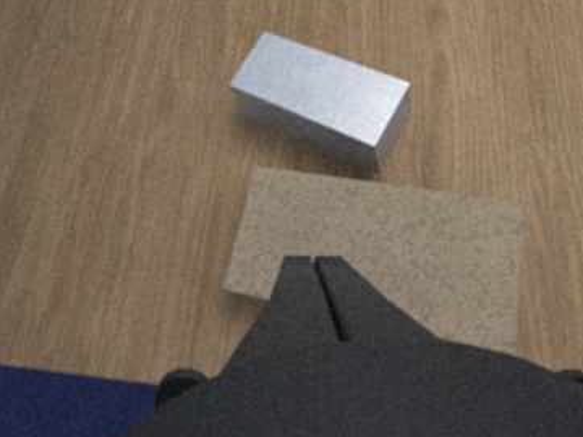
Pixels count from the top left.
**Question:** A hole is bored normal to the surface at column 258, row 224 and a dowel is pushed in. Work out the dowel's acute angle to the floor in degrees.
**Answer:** 90°.

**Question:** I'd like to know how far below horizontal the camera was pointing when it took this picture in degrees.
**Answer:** 69°.

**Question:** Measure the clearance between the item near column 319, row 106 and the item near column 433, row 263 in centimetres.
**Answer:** 2.3 cm.

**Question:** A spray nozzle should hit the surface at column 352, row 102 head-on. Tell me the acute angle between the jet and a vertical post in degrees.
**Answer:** 0°.

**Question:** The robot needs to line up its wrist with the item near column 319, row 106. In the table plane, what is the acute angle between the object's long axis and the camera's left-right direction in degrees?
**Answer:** 31°.

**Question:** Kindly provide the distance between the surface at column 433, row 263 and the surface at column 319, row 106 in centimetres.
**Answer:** 16.1 cm.

